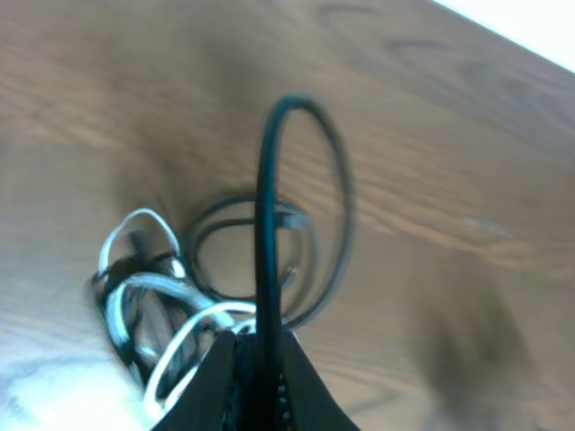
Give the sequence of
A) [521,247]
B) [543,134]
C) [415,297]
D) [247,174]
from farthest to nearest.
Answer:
[543,134], [521,247], [415,297], [247,174]

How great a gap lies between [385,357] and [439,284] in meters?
0.117

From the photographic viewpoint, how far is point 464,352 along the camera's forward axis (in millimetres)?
498

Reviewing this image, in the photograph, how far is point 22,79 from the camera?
335 millimetres

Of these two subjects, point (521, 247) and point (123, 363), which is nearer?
point (123, 363)

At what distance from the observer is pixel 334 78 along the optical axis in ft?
1.559

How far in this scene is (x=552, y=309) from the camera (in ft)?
1.874

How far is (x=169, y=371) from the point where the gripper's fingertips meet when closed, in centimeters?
29.5

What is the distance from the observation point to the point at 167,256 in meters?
0.367

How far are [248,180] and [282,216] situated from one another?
5.3 cm

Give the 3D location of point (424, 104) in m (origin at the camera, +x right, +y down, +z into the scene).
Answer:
(0.179, -0.146, 0.528)

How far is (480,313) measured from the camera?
0.517 metres

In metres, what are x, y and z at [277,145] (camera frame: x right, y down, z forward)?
(-0.012, -0.076, 0.422)

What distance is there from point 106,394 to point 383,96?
452mm

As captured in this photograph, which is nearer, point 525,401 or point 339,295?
point 339,295

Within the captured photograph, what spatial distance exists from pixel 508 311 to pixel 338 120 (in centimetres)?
34.2

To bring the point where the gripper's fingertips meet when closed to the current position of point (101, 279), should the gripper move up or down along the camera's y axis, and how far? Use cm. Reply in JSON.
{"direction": "down", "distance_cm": 2.4}

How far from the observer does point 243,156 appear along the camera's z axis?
414 millimetres

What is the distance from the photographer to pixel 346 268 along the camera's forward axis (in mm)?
446

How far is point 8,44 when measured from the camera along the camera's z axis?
0.334 m

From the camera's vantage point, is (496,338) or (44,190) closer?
(44,190)

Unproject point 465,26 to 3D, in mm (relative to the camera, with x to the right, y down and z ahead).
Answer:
(255, -272, 579)

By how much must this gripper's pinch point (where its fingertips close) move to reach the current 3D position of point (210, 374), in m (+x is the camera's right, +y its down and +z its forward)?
(-0.006, -0.005, -0.025)

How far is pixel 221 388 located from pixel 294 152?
38.6 cm

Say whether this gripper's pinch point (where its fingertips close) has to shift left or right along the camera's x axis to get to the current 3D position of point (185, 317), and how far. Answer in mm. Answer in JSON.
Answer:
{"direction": "left", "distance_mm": 90}

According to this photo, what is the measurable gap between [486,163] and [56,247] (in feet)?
1.774

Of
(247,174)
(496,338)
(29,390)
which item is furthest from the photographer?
(496,338)
